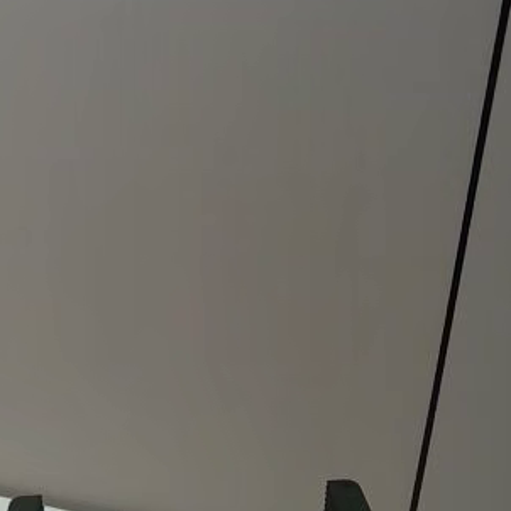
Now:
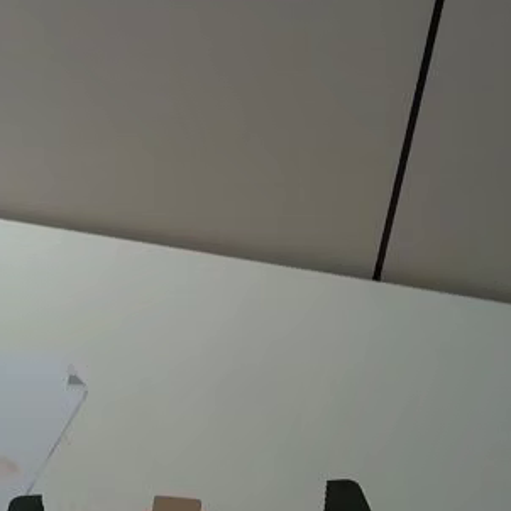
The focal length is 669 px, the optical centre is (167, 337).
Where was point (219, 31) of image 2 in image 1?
[249, 360]
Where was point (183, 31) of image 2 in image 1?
[217, 358]
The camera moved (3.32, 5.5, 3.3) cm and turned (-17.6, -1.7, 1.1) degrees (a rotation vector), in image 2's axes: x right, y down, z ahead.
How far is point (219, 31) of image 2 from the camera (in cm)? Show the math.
In image 1: (249, 360)
Lens distortion: small
Without the rotation = (249, 360) rotated by (17.6, 1.7, -1.1) degrees = (271, 148)
Shift in y = 148 - 31 = 117 px
Pixels from centre = 148 - 337 = -189 px
Depth = (focal length * move down - pixels from centre * move ahead) / shift = (669 * 5.5 - (-189) * 3.3) / 117 = (3679.5 - (-623.7)) / 117 = 4303.2 / 117 = 36.8 cm
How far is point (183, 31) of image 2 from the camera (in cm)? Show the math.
In image 1: (217, 358)
Lens distortion: small
Without the rotation = (217, 358) rotated by (17.6, 1.7, -1.1) degrees = (238, 146)
Shift in y = 146 - 31 = 115 px
Pixels from centre = 146 - 337 = -191 px
Depth = (focal length * move down - pixels from centre * move ahead) / shift = (669 * 5.5 - (-191) * 3.3) / 115 = (3679.5 - (-630.3)) / 115 = 4309.8 / 115 = 37.5 cm
